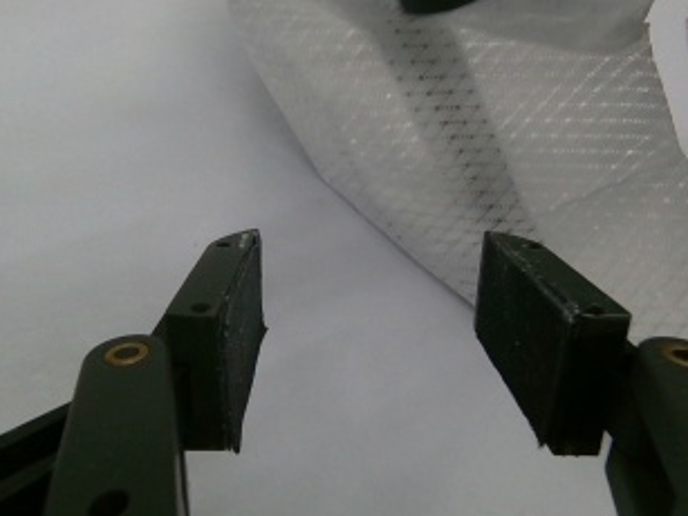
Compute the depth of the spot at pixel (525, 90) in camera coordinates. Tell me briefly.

About 17.2 cm from the camera.

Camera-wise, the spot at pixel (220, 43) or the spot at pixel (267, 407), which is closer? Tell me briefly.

That's the spot at pixel (267, 407).

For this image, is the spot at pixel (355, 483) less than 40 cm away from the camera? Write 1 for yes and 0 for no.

1

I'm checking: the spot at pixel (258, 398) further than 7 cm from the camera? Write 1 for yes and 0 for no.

1

